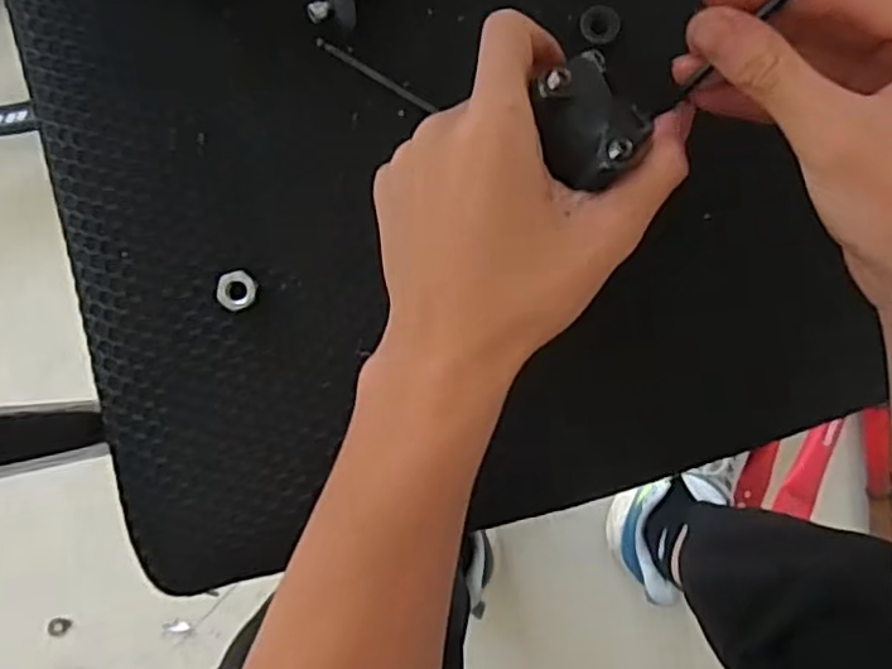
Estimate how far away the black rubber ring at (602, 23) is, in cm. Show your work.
Endpoints: (578, 25), (621, 25)
True span ≈ 2.1 cm
Span in the image = 621 − 578 = 43 px
Focal length ≈ 740 px
Depth = focal length × true span / span in the image = 740 × 2.1 / 43 = 36.1 cm
